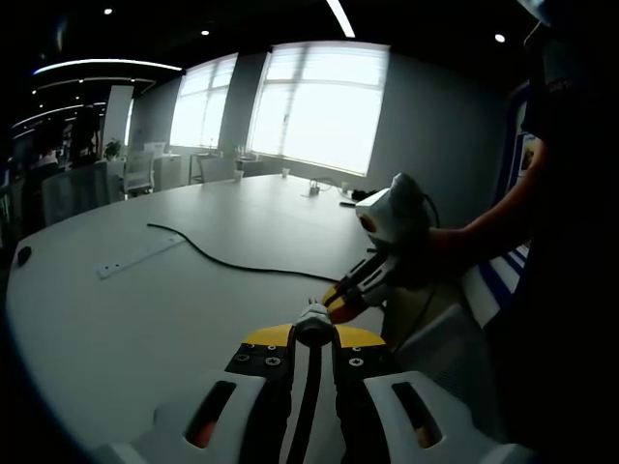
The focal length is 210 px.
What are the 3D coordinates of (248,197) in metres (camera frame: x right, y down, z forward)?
(-0.357, -0.200, 1.080)

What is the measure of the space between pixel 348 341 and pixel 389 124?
2.538 meters

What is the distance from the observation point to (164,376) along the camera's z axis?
183 millimetres

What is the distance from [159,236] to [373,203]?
0.632 m

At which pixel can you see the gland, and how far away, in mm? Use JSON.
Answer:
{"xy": [314, 322], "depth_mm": 106}

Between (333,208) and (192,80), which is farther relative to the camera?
(192,80)

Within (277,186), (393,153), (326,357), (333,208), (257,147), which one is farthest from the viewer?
(257,147)

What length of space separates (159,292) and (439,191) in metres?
2.532

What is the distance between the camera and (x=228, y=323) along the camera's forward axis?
0.324m

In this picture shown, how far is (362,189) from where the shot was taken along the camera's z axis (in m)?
2.434

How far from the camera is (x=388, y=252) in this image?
24.2cm

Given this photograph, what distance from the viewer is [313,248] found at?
66.8 centimetres

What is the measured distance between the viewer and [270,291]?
436 mm

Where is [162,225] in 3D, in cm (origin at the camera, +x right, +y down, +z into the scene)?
(-53.0, -2.9, 58.5)

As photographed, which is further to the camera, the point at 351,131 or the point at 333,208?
the point at 351,131

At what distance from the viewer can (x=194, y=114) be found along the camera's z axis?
3236mm

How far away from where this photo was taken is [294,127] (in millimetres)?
2625

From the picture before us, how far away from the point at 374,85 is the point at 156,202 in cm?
262.5
